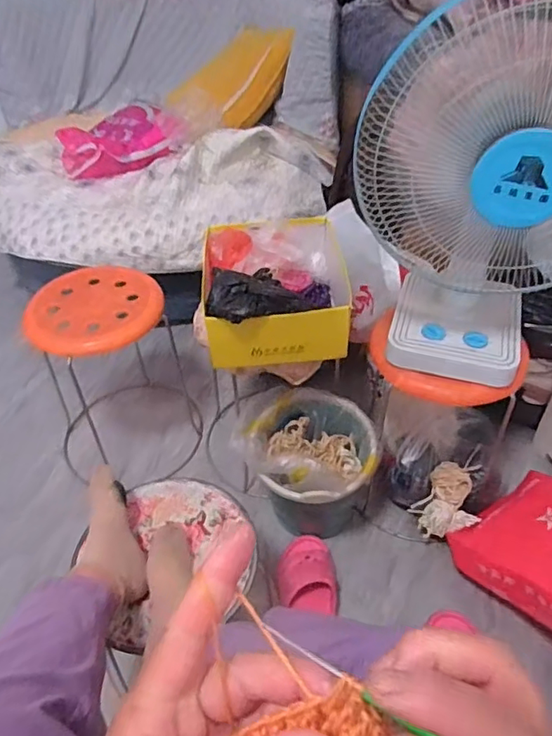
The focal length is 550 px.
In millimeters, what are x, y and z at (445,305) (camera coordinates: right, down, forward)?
(330, -122, 1063)

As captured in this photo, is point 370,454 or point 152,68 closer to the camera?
point 370,454

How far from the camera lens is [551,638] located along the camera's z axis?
101.0cm

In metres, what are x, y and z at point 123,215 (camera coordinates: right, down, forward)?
(-0.432, -0.432, 1.550)

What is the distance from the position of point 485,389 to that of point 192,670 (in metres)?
0.822

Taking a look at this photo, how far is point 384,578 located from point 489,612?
0.206 metres

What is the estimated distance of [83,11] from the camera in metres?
2.338

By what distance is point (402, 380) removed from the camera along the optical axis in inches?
37.98

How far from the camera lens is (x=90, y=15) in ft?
7.713

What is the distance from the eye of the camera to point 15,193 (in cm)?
170.9

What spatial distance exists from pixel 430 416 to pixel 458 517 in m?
0.221

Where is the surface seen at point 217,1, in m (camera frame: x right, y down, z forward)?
(-0.253, -1.579, 2.351)

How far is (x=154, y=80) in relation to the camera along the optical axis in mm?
2409

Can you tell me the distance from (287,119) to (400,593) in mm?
1552

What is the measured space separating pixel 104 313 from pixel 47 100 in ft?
5.168

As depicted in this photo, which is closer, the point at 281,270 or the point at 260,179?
the point at 281,270

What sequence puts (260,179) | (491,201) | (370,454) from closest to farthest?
(491,201), (370,454), (260,179)

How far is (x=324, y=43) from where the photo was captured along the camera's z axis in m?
1.744

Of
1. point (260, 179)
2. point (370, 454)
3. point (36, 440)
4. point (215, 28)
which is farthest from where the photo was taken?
point (215, 28)

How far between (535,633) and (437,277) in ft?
2.271

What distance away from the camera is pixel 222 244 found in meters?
1.094

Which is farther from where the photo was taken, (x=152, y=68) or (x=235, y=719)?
(x=152, y=68)

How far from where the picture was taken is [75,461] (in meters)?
1.377
